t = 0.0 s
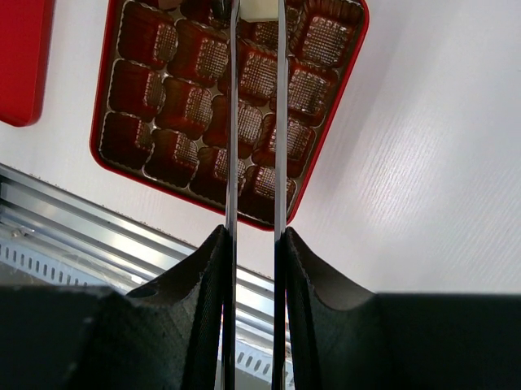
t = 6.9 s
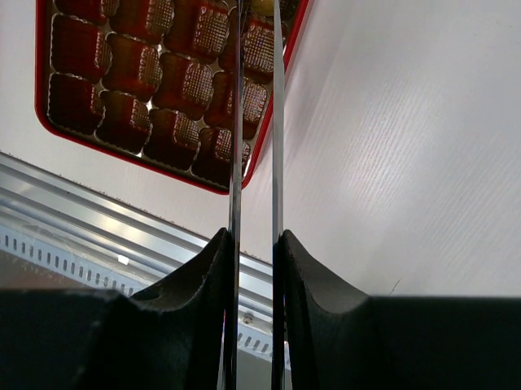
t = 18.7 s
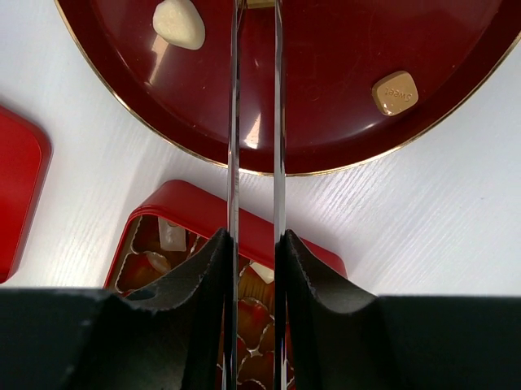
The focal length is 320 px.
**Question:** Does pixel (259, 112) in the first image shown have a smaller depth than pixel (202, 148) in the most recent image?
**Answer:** no

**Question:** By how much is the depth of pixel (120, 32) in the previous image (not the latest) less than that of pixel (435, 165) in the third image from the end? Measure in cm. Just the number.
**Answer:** 3.6

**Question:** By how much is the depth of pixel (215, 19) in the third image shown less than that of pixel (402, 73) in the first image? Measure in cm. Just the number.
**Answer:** 4.4

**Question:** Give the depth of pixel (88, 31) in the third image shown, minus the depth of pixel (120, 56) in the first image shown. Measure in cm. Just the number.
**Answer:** -3.7

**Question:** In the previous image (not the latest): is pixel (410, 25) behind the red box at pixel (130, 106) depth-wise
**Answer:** no

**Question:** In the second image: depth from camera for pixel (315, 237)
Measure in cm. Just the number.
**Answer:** 32.1

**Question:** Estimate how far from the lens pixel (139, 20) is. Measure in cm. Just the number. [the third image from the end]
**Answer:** 24.8

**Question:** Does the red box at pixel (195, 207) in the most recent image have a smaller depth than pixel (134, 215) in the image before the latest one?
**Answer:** yes

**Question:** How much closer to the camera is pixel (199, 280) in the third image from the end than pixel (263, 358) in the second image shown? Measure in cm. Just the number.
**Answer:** 30.6

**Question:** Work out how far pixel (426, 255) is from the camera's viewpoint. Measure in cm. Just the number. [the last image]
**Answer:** 27.4

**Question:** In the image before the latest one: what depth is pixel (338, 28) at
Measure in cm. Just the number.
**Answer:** 24.9

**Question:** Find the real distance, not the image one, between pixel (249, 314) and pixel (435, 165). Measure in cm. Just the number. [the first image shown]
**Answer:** 24.4

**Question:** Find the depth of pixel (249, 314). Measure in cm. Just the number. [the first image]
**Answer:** 35.6

